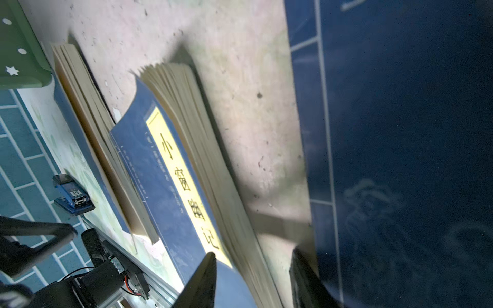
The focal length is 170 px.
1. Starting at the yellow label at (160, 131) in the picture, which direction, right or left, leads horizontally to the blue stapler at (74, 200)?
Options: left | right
left
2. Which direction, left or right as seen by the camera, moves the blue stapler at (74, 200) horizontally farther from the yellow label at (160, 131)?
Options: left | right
left
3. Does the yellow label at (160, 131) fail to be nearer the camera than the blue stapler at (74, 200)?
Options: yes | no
no
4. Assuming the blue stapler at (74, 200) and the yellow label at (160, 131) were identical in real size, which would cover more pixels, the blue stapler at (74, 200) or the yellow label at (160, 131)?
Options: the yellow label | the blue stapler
the yellow label
